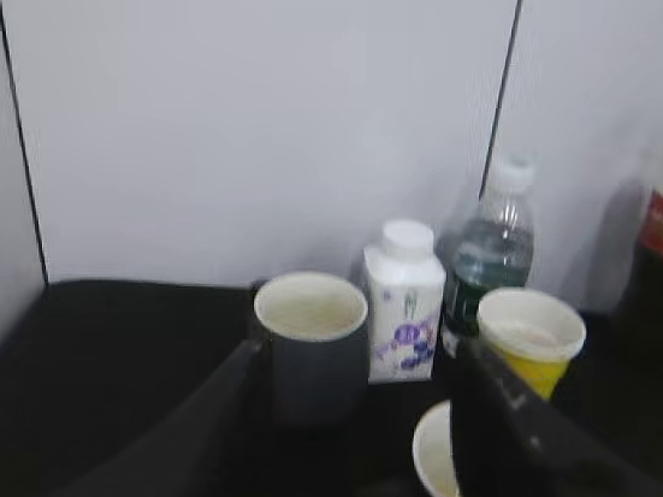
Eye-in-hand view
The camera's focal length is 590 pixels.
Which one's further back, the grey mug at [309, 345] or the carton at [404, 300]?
the carton
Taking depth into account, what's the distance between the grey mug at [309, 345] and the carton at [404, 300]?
around 92mm
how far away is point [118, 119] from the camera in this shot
around 513mm
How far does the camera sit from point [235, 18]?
around 469mm
